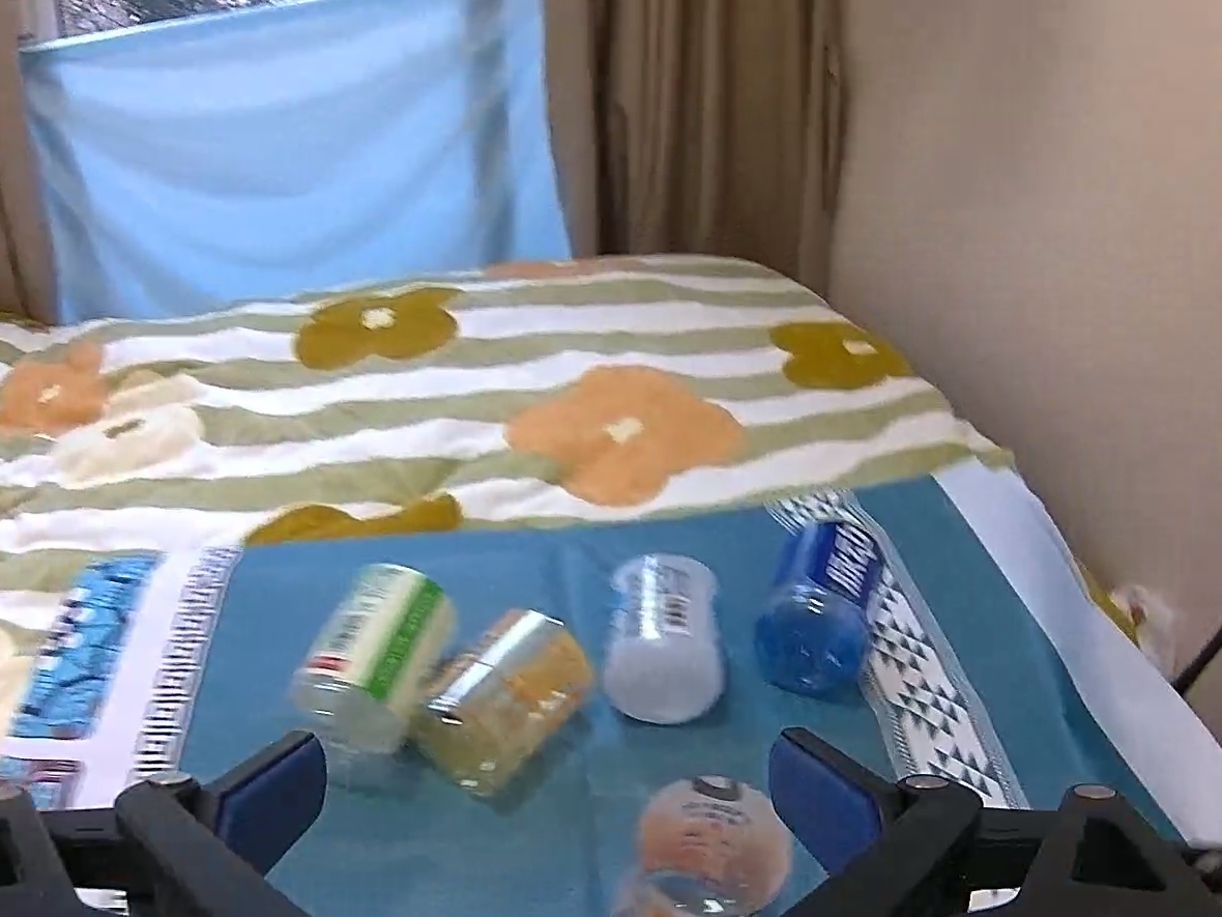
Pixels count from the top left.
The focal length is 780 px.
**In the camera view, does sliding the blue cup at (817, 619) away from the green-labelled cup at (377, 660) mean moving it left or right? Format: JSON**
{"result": "right"}

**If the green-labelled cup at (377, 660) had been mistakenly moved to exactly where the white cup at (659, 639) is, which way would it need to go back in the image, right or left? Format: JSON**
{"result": "left"}

